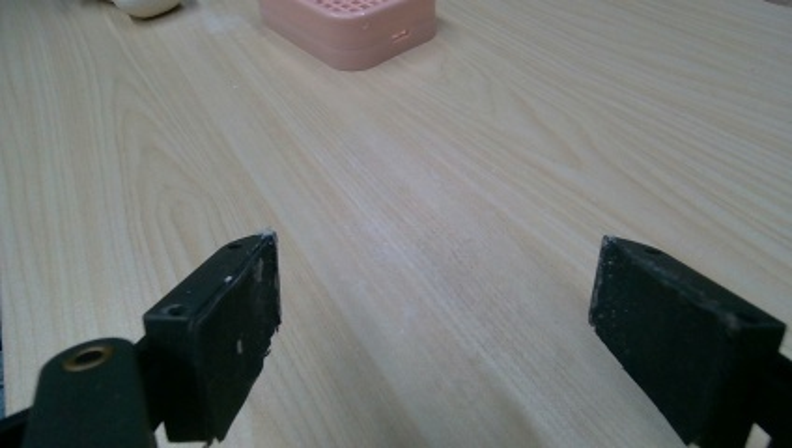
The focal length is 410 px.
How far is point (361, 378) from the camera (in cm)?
13.5
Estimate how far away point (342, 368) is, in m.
0.137
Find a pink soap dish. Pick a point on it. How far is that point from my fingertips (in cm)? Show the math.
Where the fingertips would meet: pixel (427, 247), depth ~ 11.2 cm
Pink soap dish: pixel (353, 32), depth ~ 24.1 cm
Ahead = object depth - fingertip depth = 24.1 - 11.2 = 12.9 cm
Right of the fingertips ~ -3.3 cm
Down from the fingertips ~ -12.0 cm
Total distance = sqrt(ahead**2 + right**2 + down**2) = sqrt(12.9**2 + (-3.3)**2 + (-12.0)**2) = 17.9 cm
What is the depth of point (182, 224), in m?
0.181
